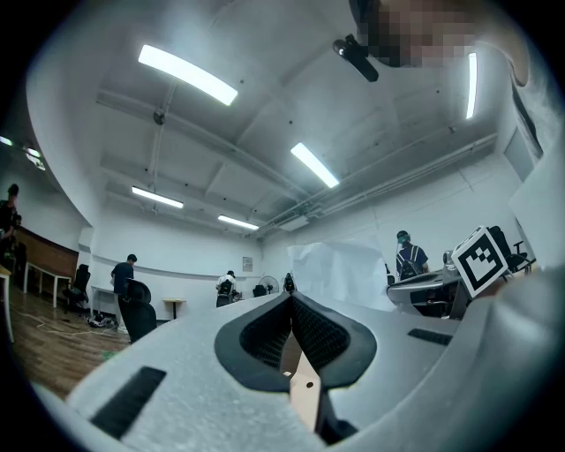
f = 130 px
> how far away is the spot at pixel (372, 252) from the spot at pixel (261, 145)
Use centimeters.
Looks like 280.5 cm.
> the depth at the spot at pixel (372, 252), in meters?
It's 0.262 m away.
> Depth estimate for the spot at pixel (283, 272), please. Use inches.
Approximately 171.8 in.
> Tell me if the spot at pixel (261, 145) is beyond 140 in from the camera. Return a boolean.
false
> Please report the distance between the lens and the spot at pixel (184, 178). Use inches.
Approximately 104.1 in.
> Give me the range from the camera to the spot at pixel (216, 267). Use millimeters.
Looks like 3892 mm.
